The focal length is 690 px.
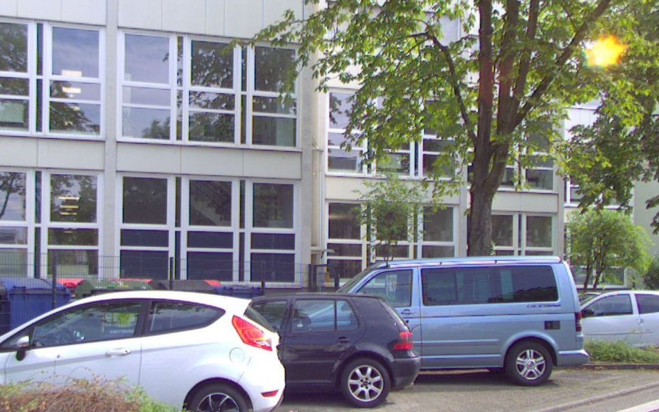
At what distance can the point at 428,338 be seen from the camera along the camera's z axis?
10.8m

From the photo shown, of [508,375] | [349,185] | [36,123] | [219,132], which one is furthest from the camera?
[349,185]

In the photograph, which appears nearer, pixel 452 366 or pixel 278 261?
pixel 452 366

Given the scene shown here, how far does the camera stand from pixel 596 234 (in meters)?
30.9

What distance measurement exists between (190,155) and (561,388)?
1148cm

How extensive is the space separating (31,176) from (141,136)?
3.02 metres

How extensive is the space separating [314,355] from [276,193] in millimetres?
13176

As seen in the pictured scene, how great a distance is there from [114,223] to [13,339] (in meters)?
11.5

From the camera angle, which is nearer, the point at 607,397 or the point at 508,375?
the point at 607,397

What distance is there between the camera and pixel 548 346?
36.1ft

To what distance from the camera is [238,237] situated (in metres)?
18.7

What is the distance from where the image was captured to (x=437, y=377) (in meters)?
11.5

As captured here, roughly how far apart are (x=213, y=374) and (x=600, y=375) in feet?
25.7

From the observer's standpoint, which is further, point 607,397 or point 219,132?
point 219,132

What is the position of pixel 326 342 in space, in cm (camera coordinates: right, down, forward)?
(-5, 167, 866)

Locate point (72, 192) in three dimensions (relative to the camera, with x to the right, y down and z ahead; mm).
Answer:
(-7398, -420, 19088)

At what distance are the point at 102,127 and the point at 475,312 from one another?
11.1 m

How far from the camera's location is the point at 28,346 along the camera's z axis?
6218 mm

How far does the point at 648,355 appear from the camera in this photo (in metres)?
13.6

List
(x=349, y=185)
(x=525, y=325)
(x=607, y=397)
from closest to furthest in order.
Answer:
(x=607, y=397)
(x=525, y=325)
(x=349, y=185)

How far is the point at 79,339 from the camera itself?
7.64 metres

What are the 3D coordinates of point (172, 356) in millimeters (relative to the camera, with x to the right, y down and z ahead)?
(-1504, 1385, 6356)

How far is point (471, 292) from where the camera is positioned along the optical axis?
1099cm
